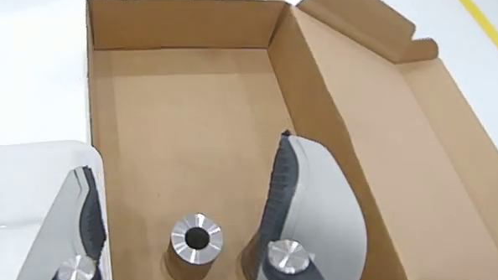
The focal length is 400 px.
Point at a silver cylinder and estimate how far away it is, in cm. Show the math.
Pixel: (194, 248)
Opposite edges: (170, 234), (212, 262)
Size in the image = √((212 − 170)² + (262 − 234)²) = 50 px
Physical size ≈ 3.7 cm
Distance = focal length × physical size ÷ size in the image = 400 × 3.7 ÷ 50 = 29.6 cm
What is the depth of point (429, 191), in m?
0.37
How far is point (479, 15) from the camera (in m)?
1.85
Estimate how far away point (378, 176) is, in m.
0.33
